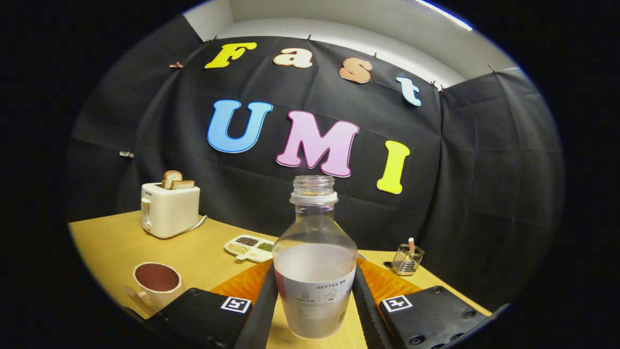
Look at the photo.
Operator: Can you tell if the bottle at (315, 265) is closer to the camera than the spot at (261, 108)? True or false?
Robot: true
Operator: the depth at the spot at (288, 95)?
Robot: 31.0 in
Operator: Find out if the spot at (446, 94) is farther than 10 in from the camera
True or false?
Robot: true
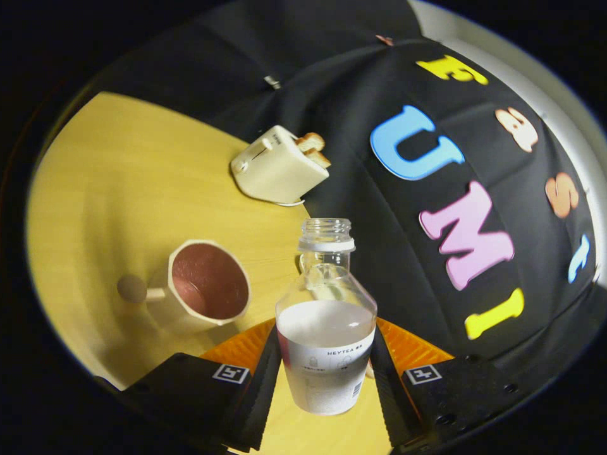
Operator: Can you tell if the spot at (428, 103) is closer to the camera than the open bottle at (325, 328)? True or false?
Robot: false
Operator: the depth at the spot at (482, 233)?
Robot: 20.9 in
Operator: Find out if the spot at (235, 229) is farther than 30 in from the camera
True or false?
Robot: false
